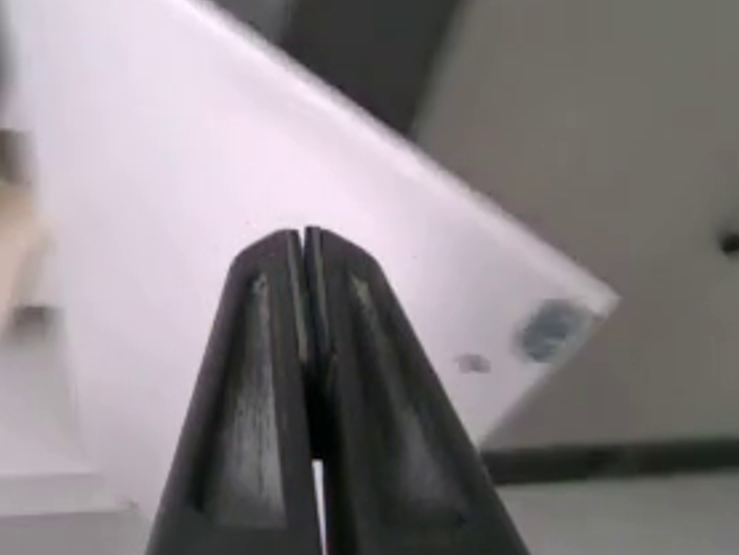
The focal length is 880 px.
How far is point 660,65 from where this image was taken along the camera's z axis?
47.6 cm

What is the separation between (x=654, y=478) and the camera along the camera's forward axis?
123.7 cm

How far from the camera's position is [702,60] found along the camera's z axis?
483mm

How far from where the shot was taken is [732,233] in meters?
0.649

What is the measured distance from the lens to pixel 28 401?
93.1 cm

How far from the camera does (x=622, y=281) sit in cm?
67.8

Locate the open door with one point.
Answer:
(249,177)

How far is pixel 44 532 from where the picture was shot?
99.8cm

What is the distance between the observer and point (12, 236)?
2.392ft
